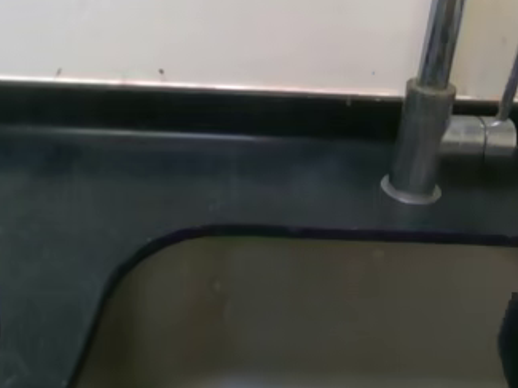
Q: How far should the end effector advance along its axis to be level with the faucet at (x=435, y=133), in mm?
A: Something like 275 millimetres.
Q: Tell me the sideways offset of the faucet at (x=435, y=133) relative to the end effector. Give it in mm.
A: Looks like 132 millimetres right.
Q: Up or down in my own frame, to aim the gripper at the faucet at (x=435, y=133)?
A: Shift down.
